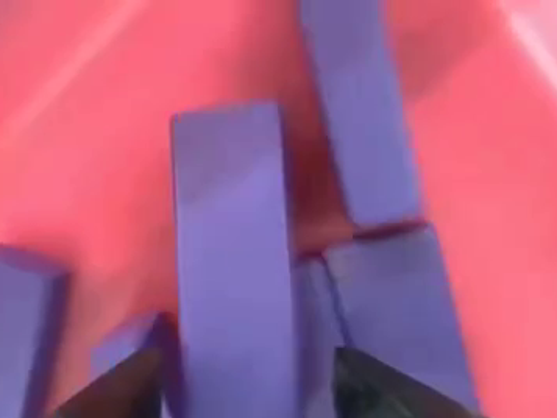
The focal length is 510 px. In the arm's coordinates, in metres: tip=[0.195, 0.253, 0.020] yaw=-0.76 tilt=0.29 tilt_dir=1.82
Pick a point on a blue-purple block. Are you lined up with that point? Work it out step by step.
Blue-purple block: pixel (231, 279)
Spot straight below the gripper: (252, 371)
Offset right in the image ≈ -0.003 m
Offset up in the image ≈ 0.021 m
Image right, in the arm's axes = (cos(yaw), sin(yaw)) = (cos(-0.76), sin(-0.76)) = (0.725, -0.689)
Image up, in the arm's axes = (-sin(yaw), cos(yaw)) = (0.689, 0.725)
Move = offset right × image right + offset up × image up = -0.003 × (0.725, -0.689) + 0.021 × (0.689, 0.725) = (0.012, 0.017) m
Target = tip + move = (0.195, 0.253) + (0.012, 0.017) = (0.207, 0.270) m
Length of the move = √(0.012² + 0.017²) = 0.021 m
Lined up (within 0.02 m)? 0.021 ≥ 0.02, so no
